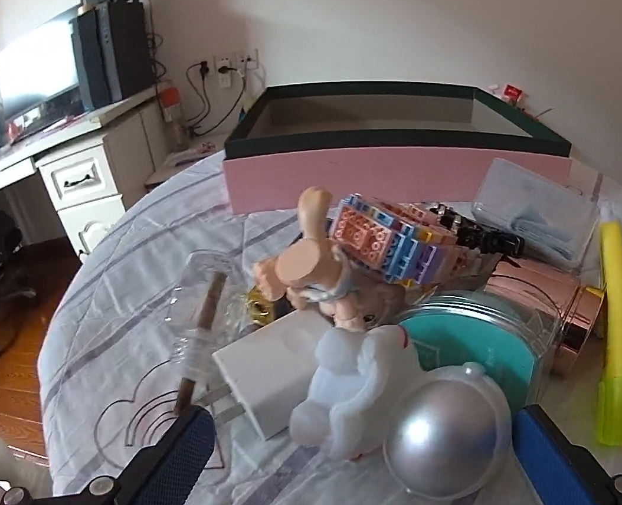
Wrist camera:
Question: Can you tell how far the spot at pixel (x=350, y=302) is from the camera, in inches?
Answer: 5.5 inches

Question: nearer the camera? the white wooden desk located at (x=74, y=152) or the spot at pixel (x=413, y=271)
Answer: The spot at pixel (x=413, y=271)

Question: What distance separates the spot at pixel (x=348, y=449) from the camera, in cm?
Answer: 10.5 centimetres

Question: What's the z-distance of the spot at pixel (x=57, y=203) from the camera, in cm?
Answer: 101.1 centimetres

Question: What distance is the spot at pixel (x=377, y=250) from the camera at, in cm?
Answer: 13.6 centimetres

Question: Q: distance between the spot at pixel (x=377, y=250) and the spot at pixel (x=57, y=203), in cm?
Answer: 126.4 centimetres

